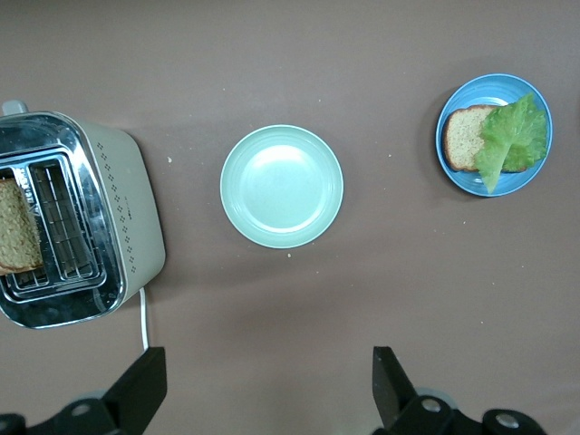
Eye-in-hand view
The blue plate at <500, 90> has a depth from the camera of 0.578 m.
The blue plate at <500, 90> measures 0.199 m across.
The camera depth at the toaster is 0.394 m.
Measured from the camera, the green lettuce leaf is 0.553 m away.
